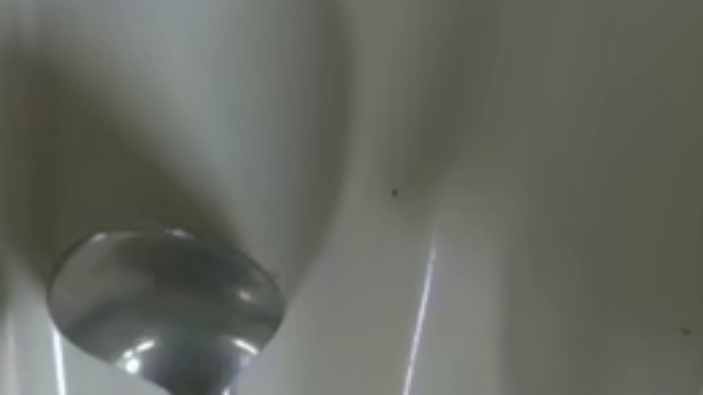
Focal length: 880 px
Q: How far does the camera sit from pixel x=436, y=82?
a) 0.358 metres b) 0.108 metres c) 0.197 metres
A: b
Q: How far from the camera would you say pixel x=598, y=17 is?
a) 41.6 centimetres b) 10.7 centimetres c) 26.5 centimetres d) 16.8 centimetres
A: b
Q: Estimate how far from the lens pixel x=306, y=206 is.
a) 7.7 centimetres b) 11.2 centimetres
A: b
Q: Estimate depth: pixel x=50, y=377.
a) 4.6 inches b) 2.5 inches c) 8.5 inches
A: a
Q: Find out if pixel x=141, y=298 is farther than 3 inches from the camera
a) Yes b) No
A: a
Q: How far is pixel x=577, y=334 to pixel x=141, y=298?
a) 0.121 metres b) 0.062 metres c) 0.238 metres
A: b
